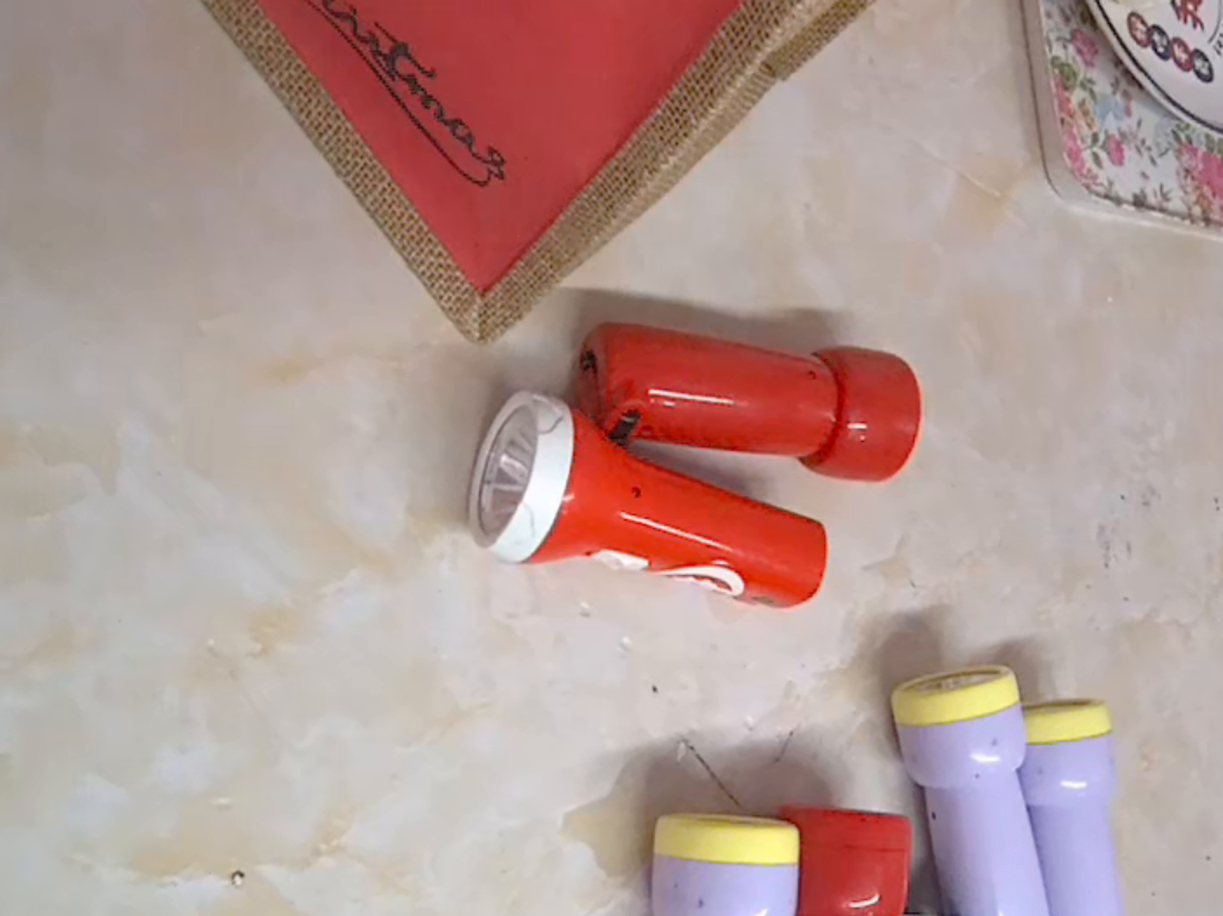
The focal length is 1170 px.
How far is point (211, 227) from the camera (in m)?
0.344
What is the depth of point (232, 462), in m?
0.335
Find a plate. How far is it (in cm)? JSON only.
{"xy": [1222, 49], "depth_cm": 63.6}
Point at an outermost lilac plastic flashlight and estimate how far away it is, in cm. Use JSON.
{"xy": [722, 876], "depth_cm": 34.9}
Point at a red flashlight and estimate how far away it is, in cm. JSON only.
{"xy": [664, 390], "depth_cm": 37.8}
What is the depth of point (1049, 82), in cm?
55.0
